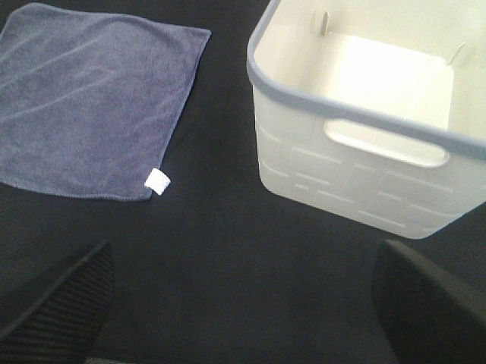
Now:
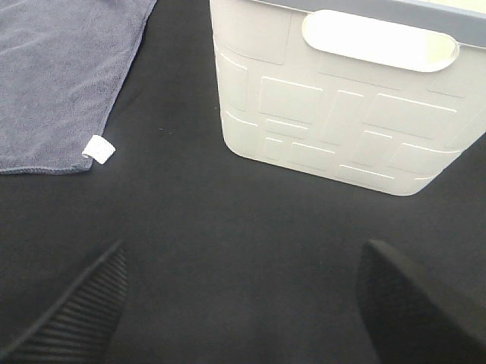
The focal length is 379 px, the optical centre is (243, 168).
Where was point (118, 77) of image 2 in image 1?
[174, 115]
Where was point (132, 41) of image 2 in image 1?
[186, 81]
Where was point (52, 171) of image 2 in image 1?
[121, 198]
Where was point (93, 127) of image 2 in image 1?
[152, 161]
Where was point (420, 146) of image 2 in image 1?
[425, 208]
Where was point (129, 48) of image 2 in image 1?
[183, 88]
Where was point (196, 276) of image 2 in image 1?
[231, 297]
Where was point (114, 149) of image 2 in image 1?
[169, 182]
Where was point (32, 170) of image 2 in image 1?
[105, 197]
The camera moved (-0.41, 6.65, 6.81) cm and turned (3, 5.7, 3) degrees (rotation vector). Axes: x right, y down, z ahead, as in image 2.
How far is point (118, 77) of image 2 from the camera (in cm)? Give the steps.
In image 1: (174, 115)
Lens distortion: small
With the camera's turn undone = (174, 115) rotated by (-3, -5.7, -3) degrees = (132, 139)
Parallax in y = 139 - 77 = 62 px
Pixels from centre = 139 - 168 = -29 px
Depth = (focal length * move down - pixels from centre * move ahead) / parallax = (379 * 6.65 - (-29) * 6.81) / 62 = (2520.35 - (-197.49)) / 62 = 2717.84 / 62 = 43.8 cm
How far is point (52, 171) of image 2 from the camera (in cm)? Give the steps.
In image 1: (121, 198)
Lens distortion: small
With the camera's turn undone = (121, 198) rotated by (-3, -5.7, -3) degrees = (79, 227)
Parallax in y = 227 - 171 = 56 px
Pixels from centre = 227 - 168 = 59 px
Depth = (focal length * move down - pixels from centre * move ahead) / parallax = (379 * 6.65 - 59 * 6.81) / 56 = (2520.35 - 401.79) / 56 = 2118.56 / 56 = 37.8 cm
